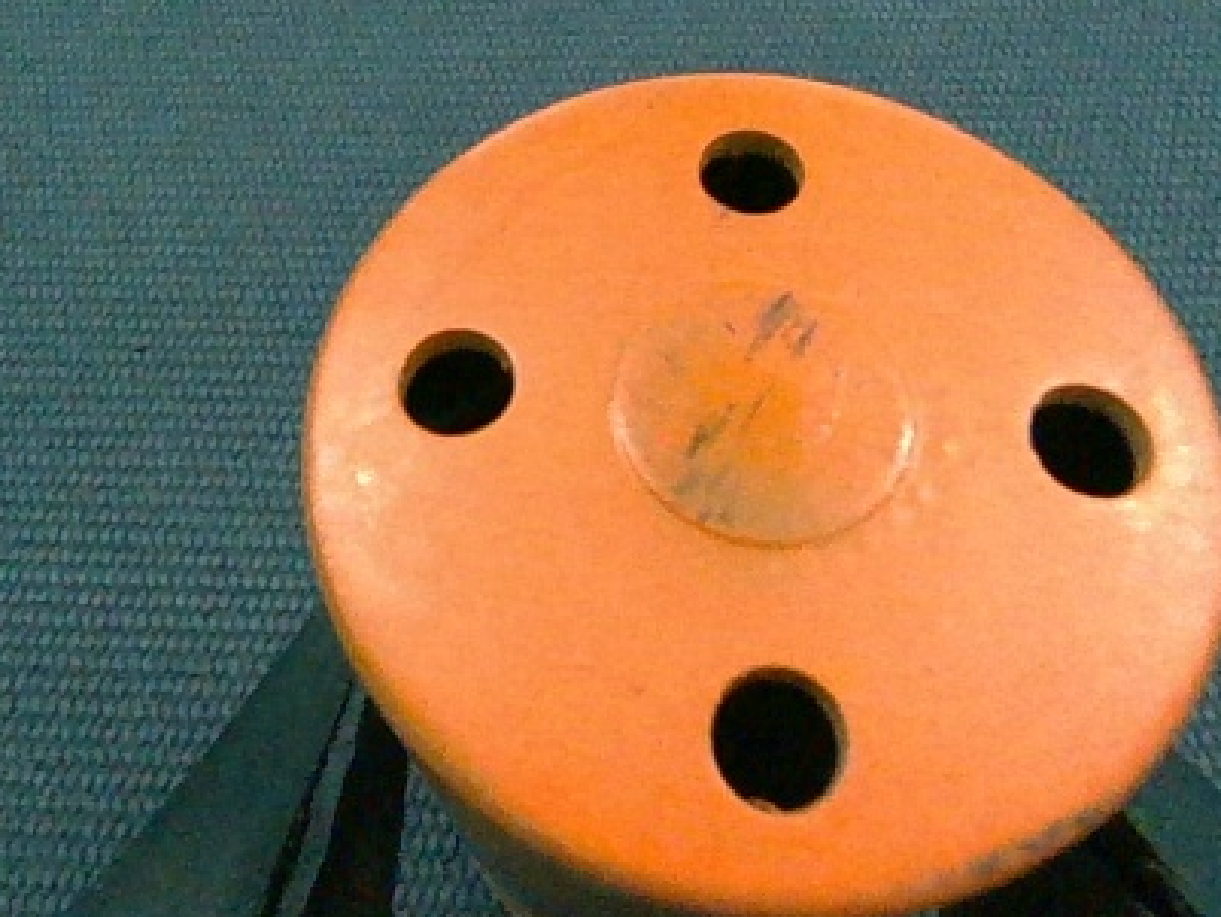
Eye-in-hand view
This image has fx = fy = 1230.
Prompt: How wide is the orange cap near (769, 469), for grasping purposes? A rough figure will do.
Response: 5 centimeters

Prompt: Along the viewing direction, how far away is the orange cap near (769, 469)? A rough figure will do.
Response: 6 centimeters

